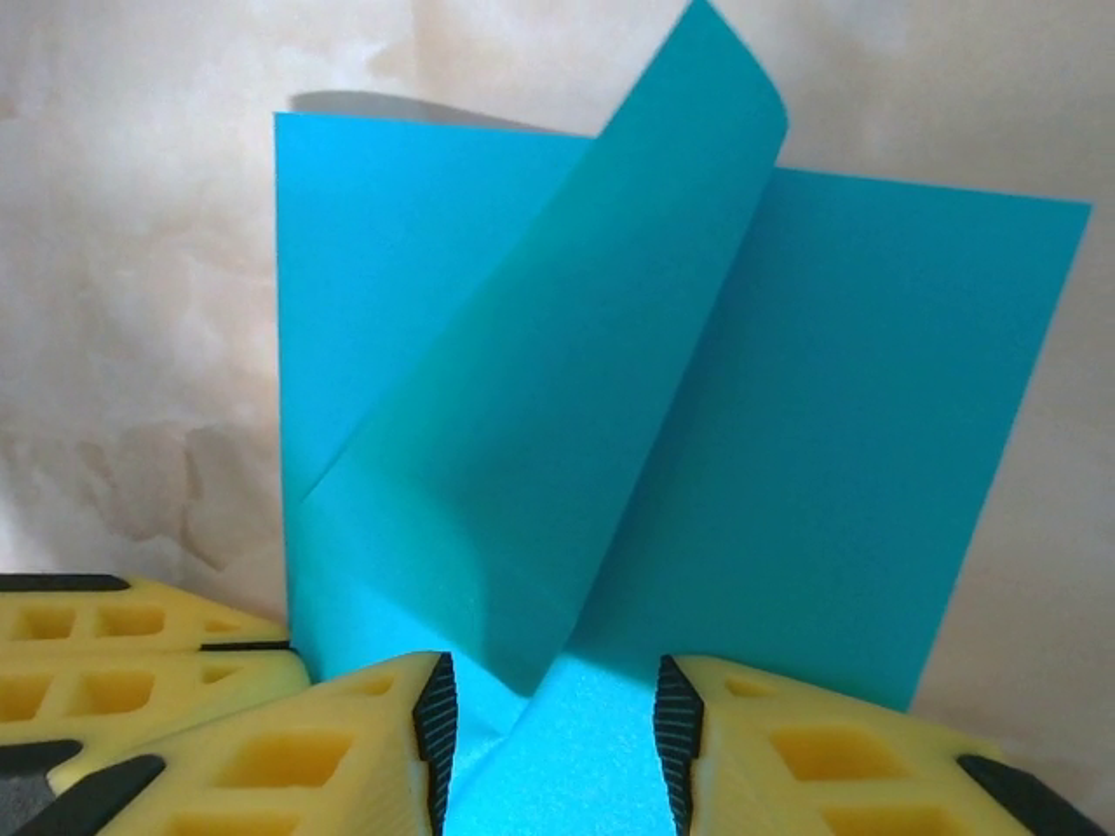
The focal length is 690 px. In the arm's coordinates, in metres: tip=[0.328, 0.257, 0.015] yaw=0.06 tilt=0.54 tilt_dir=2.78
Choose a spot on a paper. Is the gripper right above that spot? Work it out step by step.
Paper: pixel (640, 392)
Going straight down, the gripper lands at: (581, 662)
Error right in the picture ≈ 0.008 m
Error up in the picture ≈ 0.041 m
Picture right, in the arm's axes = (cos(yaw), sin(yaw)) = (cos(0.06), sin(0.06)) = (0.998, 0.060)
Picture up, in the arm's axes = (-sin(yaw), cos(yaw)) = (-0.060, 0.998)
Move = error right · picture right + error up · picture up = 0.008 · (0.998, 0.060) + 0.041 · (-0.060, 0.998) = (0.006, 0.041) m
Goal = tip + move = (0.328, 0.257) + (0.006, 0.041) = (0.334, 0.298) m
Length of the move = √(0.006² + 0.041²) = 0.041 m
Lined up (within 0.02 m)? 0.041 ≥ 0.02, so no
